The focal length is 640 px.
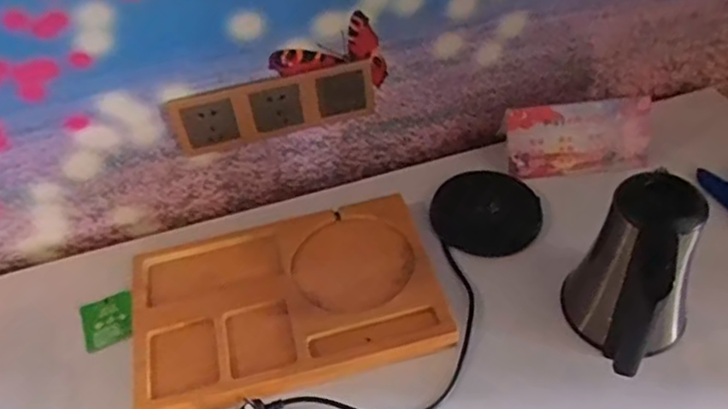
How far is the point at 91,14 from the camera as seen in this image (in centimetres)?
62.3

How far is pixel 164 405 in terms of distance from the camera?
0.630 m

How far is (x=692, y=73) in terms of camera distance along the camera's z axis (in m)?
0.805

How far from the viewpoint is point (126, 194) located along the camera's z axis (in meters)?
0.771

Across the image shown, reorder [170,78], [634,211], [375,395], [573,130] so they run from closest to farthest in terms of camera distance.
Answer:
[634,211], [375,395], [170,78], [573,130]

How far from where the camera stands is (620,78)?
2.650 feet

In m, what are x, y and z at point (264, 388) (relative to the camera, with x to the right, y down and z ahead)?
(-0.101, 0.188, 0.639)

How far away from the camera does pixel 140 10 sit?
2.089 feet

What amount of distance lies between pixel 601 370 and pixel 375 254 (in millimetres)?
270

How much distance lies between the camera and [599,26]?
747 mm

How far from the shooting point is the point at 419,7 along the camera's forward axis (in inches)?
27.86

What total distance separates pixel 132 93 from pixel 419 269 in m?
0.363

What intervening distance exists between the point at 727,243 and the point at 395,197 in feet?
1.251

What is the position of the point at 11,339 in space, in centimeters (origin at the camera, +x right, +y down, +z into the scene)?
(-39.2, 15.1, 71.1)

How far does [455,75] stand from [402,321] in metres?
0.310

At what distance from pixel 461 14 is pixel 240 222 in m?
0.356

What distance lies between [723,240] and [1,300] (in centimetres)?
82.9

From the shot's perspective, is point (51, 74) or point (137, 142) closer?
point (51, 74)

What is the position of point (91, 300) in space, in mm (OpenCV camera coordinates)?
(-315, 113, 741)

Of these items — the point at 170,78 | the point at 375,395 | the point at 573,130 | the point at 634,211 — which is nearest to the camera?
the point at 634,211

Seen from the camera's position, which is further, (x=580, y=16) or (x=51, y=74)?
(x=580, y=16)

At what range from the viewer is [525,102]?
819mm

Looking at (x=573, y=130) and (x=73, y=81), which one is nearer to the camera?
(x=73, y=81)
